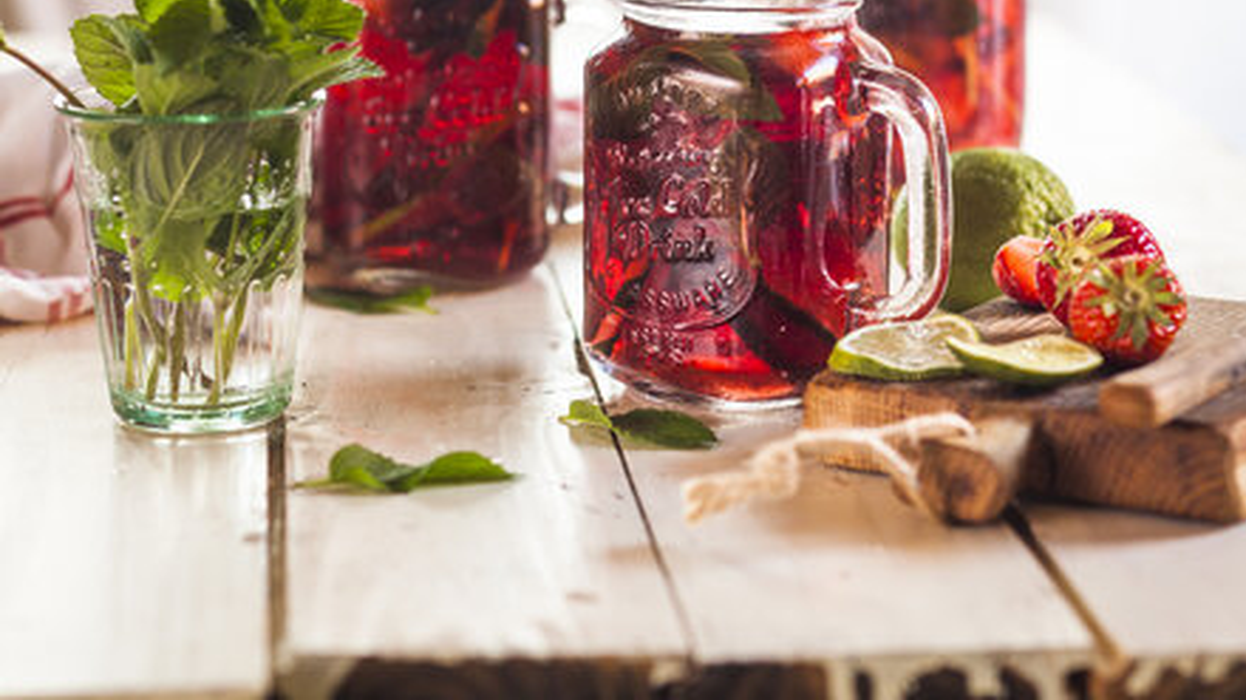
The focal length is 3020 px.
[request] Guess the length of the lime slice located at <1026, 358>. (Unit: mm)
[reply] It's about 42 mm long.
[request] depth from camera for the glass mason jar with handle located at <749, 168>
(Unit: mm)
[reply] 832 mm.
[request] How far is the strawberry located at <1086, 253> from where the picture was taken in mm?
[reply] It's roughly 842 mm from the lens.
